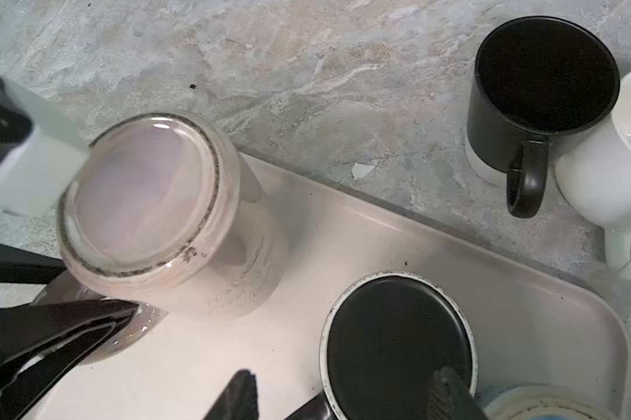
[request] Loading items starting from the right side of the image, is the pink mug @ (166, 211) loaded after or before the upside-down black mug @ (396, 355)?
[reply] After.
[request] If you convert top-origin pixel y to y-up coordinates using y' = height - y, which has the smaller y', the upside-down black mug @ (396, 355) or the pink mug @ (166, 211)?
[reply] The upside-down black mug.
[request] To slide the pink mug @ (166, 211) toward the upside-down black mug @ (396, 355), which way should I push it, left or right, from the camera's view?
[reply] Right.
